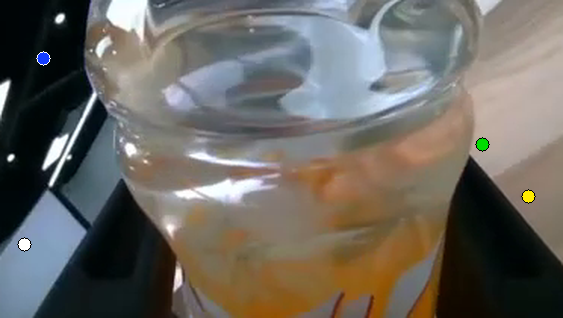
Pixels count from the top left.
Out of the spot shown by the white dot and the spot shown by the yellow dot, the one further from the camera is the spot shown by the white dot.
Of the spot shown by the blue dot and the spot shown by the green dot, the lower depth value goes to the spot shown by the green dot.
